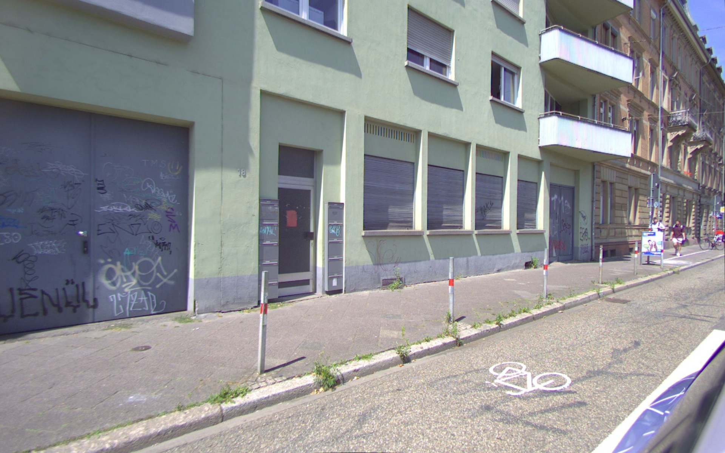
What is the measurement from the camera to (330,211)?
23.7 feet

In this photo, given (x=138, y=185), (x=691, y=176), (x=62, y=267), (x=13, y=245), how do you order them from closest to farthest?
1. (x=13, y=245)
2. (x=62, y=267)
3. (x=138, y=185)
4. (x=691, y=176)

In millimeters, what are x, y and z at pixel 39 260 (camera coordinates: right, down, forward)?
(-3989, 463, 4698)

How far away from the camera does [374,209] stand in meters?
8.21

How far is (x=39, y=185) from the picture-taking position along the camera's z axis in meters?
4.71

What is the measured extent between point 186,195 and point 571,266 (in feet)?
39.9

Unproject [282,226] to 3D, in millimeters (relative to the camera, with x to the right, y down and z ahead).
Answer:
(-1385, 80, 6905)

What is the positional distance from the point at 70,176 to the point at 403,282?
6248mm

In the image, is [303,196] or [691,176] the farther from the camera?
[691,176]

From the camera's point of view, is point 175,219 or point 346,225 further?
point 346,225

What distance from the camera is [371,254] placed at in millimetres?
7890

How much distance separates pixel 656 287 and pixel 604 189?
9082mm

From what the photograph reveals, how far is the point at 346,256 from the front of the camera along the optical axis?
7.42m

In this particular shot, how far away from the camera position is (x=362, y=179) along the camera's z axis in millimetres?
7683

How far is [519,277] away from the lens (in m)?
9.88

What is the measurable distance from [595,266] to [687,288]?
3.56 metres

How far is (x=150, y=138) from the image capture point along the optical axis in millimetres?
5482

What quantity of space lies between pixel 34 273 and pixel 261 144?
11.5 ft

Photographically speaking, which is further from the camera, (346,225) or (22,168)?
(346,225)

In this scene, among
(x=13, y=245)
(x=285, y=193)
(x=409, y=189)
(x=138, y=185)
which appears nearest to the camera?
(x=13, y=245)

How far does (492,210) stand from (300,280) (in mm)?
6626

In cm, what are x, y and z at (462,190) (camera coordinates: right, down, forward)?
(284, -85, 1020)

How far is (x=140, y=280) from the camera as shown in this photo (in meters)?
5.43
